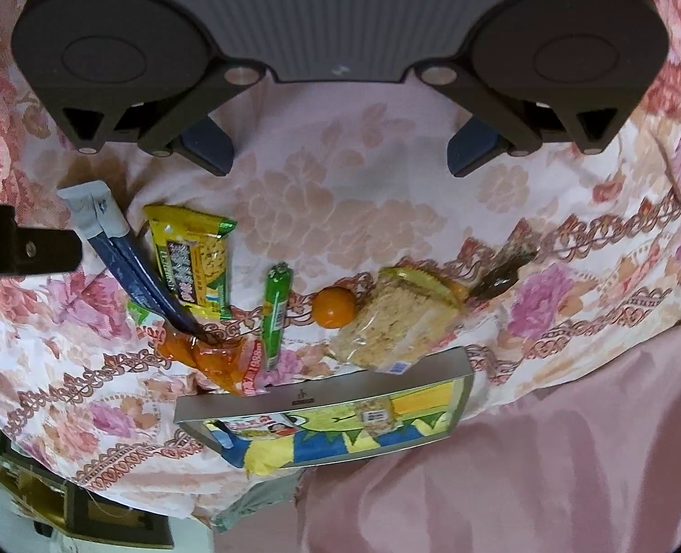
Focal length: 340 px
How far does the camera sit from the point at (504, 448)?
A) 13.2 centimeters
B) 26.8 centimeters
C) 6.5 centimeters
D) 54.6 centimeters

D

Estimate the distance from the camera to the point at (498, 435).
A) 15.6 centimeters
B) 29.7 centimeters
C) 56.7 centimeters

C

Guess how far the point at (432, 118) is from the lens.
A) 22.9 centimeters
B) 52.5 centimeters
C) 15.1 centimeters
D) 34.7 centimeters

C

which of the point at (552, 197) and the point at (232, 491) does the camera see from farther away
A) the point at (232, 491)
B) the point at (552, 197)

A

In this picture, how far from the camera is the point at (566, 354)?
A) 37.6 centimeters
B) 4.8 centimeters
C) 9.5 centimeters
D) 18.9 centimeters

A

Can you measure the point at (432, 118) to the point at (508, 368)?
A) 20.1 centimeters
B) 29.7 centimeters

B

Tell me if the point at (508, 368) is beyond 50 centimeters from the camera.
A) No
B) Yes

A

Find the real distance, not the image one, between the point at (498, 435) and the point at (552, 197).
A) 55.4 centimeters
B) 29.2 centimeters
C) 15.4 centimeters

A

